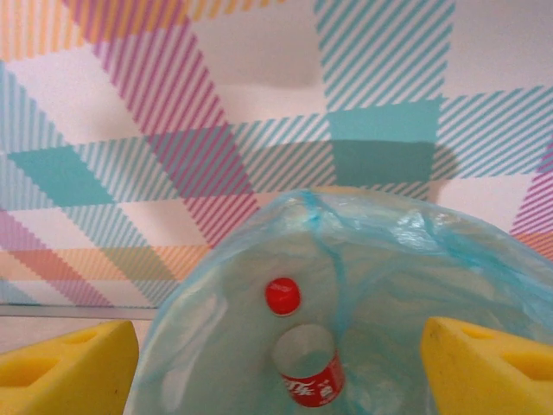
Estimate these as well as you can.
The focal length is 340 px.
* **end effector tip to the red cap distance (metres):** 0.201
